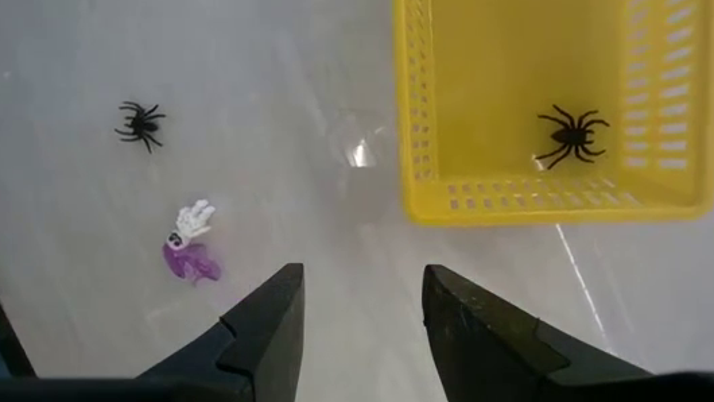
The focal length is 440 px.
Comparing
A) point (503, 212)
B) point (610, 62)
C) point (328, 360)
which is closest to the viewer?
point (503, 212)

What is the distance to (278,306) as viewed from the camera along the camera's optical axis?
0.080m

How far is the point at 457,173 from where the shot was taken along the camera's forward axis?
0.229 metres

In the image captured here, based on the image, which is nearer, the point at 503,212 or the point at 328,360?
the point at 503,212

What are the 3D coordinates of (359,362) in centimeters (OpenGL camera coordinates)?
(0.1, -9.4, -25.3)

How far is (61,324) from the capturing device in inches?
11.32

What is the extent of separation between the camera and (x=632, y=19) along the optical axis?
0.204 m

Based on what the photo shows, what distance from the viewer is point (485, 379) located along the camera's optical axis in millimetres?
76

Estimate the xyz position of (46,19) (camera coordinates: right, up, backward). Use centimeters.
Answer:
(-19.3, 11.3, -26.4)

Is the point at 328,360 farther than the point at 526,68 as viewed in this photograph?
Yes

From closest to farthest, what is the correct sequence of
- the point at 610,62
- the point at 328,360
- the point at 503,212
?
the point at 503,212, the point at 610,62, the point at 328,360

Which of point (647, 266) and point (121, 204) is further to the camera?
point (121, 204)

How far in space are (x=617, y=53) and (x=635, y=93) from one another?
2.2cm

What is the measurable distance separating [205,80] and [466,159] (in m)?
0.153

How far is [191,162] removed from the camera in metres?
0.257

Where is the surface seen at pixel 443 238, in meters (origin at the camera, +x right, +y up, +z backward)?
(0.046, -0.020, -0.238)

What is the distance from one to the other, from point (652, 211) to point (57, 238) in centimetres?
33.1

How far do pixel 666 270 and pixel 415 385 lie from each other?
141 millimetres

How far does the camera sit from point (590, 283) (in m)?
0.228

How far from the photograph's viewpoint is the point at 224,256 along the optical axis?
0.854 ft

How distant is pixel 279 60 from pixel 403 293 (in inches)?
5.74

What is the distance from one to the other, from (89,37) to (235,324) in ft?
0.871

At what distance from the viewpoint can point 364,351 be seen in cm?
25.2
